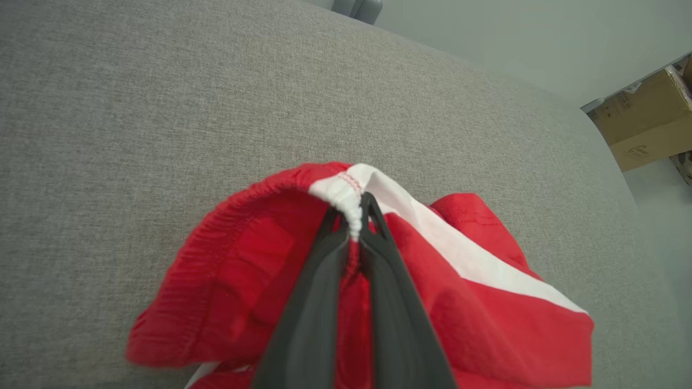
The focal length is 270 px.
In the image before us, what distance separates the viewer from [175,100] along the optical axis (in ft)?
0.471

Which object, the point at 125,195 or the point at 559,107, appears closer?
the point at 125,195

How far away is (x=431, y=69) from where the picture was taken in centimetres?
23.4

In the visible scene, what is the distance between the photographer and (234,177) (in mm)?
143

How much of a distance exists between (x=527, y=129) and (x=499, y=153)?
0.211 ft

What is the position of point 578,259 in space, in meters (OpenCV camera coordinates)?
(0.214, 0.066, 0.235)

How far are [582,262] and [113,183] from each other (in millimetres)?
355

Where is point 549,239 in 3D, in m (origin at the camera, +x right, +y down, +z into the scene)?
(0.178, 0.046, 0.226)

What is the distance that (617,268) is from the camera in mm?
259

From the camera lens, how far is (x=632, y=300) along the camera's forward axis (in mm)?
255

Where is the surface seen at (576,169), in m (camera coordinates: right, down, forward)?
(0.253, -0.019, 0.281)

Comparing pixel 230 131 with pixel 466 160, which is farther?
pixel 466 160

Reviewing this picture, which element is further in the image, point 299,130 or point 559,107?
point 559,107

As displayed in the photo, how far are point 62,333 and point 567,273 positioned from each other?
330mm

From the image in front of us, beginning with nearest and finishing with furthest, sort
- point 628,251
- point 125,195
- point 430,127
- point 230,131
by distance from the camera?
point 125,195 < point 230,131 < point 430,127 < point 628,251

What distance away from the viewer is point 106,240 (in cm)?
11.1

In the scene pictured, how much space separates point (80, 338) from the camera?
0.317 feet

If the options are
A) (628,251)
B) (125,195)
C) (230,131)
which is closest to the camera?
(125,195)

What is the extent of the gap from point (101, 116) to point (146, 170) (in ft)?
0.114

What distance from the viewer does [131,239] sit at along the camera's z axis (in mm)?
116

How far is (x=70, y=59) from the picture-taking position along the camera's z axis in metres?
0.125

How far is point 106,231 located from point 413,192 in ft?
0.551

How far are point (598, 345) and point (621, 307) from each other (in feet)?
0.212
